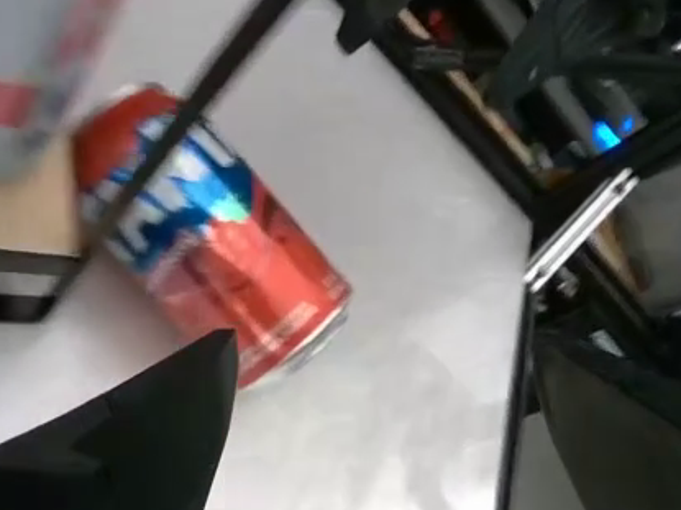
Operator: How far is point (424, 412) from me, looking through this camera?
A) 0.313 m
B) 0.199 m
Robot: A
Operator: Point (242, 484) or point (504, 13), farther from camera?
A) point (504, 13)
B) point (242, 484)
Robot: A
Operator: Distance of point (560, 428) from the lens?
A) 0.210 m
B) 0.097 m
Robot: B
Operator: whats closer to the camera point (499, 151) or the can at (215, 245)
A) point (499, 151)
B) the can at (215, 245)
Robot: B
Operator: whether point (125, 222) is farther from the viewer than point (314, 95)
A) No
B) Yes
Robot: A
